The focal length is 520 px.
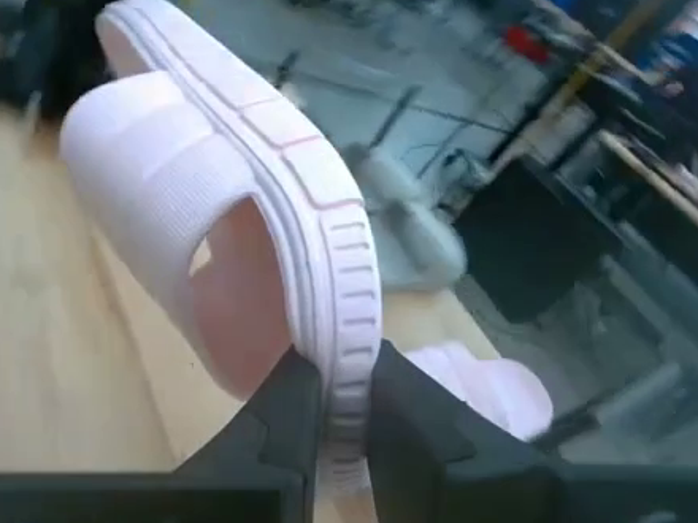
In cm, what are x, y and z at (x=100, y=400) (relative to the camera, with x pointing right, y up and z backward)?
(-17.8, -10.0, -34.9)

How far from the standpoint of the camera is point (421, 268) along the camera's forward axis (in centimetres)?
58.0

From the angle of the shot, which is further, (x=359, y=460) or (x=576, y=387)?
(x=576, y=387)

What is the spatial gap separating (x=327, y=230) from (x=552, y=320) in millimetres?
2958

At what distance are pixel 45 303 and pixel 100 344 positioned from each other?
54mm

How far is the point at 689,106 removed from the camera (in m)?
2.95

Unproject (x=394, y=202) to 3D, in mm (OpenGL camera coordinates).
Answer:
(51, 70, -616)

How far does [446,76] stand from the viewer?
4.78 metres

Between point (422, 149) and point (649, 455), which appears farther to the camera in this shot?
point (422, 149)

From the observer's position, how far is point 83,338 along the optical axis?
1.220 feet

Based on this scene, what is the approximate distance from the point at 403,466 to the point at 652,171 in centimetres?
279.4

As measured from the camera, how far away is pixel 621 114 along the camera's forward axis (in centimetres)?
293.0

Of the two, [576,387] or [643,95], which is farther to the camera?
[643,95]

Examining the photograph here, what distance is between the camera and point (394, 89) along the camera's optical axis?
158.82 inches

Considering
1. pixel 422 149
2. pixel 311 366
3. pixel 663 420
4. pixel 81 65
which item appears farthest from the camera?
pixel 422 149

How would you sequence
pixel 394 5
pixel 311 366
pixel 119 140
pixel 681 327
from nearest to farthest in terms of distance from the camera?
1. pixel 311 366
2. pixel 119 140
3. pixel 681 327
4. pixel 394 5

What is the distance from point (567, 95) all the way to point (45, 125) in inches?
118.14

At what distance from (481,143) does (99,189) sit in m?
4.02

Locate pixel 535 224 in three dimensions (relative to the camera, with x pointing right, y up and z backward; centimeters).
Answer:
(84.6, 17.0, -246.8)

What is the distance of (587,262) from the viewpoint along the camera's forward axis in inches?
94.42

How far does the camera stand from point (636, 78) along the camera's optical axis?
2.90 m

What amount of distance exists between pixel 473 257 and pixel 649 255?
0.76 metres

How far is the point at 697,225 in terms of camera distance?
238.7 cm
